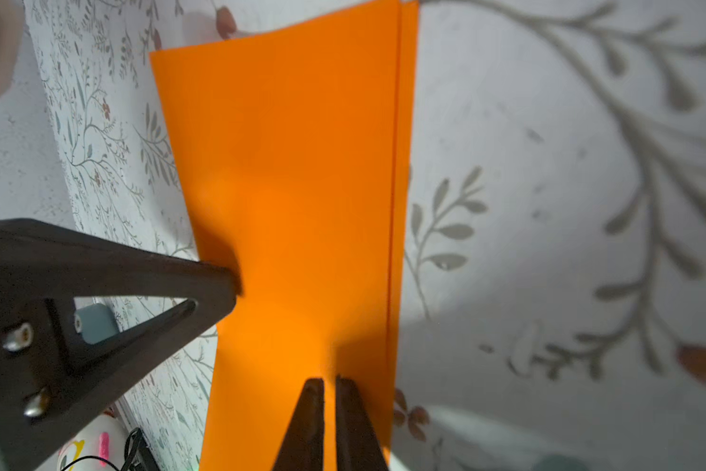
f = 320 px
Question: Check whether the orange paper sheet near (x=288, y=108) lies right of the TCP. (yes/no)
Answer: no

Question: Does the TCP fall short of the orange paper sheet after 1 cm along its heading? (yes/no)
Answer: yes

Question: in gripper frame, up/down to the orange paper sheet? Reply in plain English.
Answer: 7.3 cm up.

